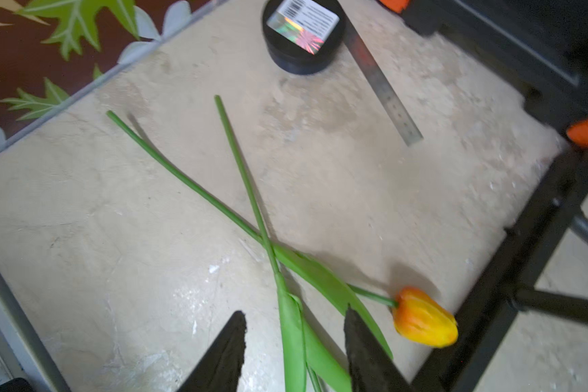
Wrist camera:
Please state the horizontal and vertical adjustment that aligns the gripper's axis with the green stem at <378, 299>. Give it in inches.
In the gripper's own frame, pointing the fingers straight at the green stem at <378, 299> calls for a shift of 2.6in to the right and 2.7in down.

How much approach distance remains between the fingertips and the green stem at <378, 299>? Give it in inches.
That'd be 2.7in.

